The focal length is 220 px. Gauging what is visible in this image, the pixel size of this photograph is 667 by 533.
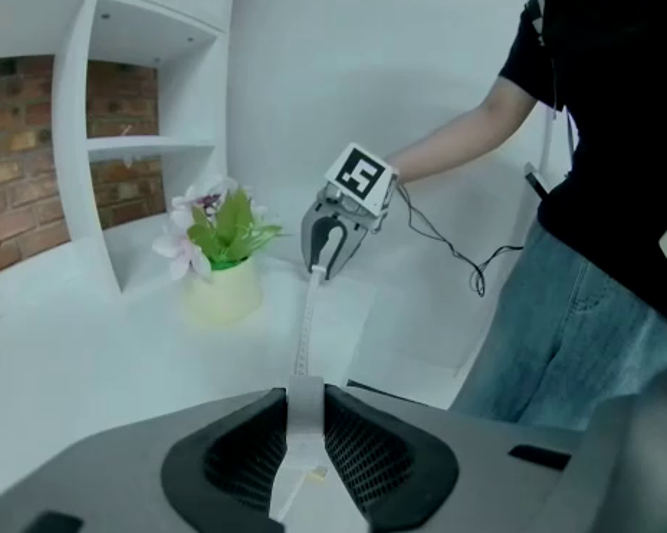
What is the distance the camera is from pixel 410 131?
0.57 meters

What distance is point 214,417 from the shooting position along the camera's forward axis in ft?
0.20

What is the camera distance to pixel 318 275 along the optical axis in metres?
0.34

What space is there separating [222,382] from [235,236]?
0.18 m

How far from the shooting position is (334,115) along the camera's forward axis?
1.987 feet

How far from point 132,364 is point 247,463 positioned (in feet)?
0.73

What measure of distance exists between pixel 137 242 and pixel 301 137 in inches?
22.82

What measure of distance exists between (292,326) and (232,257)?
4.91 inches

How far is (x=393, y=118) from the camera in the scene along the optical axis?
1.869 ft

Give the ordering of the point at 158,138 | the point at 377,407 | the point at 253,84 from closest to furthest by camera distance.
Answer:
the point at 377,407 → the point at 158,138 → the point at 253,84

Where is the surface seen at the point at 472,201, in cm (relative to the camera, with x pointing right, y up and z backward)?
(41.3, 19.2, -59.8)

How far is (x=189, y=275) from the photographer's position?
0.22 m

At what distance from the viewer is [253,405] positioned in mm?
77

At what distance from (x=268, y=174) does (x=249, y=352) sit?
2.238ft

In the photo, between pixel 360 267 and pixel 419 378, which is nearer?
pixel 360 267

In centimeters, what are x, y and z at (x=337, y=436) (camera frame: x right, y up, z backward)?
(0.4, -8.2, -8.9)

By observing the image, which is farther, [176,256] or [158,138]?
[158,138]

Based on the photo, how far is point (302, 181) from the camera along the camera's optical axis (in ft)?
2.34

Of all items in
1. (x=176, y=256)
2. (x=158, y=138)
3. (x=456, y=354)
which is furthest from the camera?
(x=456, y=354)

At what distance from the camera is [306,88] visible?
0.59 metres

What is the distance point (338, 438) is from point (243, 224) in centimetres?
25.7

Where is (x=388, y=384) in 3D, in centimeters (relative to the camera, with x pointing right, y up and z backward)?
(28.1, -56.1, -96.6)

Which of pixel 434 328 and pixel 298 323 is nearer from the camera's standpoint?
pixel 298 323
